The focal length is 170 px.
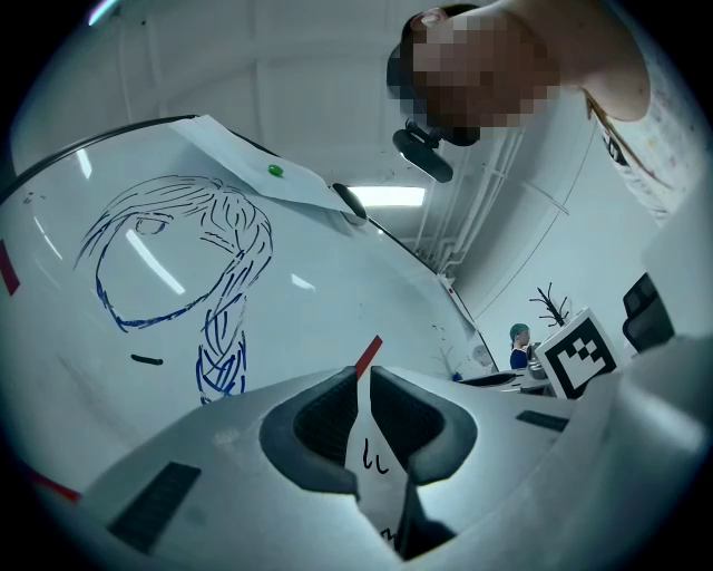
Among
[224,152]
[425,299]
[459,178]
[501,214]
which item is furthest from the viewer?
[501,214]

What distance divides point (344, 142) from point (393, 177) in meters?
0.812

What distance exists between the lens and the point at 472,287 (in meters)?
2.826

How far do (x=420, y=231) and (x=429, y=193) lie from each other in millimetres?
533

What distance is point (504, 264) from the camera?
87.72 inches

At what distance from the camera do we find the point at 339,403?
0.082 m

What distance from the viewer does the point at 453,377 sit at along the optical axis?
0.243 metres

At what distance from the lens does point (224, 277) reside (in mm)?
103

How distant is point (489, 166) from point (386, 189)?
115.2 cm

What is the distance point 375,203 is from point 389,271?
4.829 ft

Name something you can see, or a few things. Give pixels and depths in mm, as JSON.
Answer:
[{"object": "green magnet", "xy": [274, 170], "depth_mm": 244}]

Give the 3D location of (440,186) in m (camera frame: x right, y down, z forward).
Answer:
(1.168, -1.418, 2.087)

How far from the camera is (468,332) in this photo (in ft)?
1.681

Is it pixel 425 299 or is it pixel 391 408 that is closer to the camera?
pixel 391 408

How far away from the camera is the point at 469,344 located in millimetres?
445

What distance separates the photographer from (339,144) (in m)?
1.688

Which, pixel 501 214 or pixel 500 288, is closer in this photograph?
pixel 501 214

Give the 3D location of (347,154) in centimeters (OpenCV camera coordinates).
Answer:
(-15.5, -163.9, 179.7)
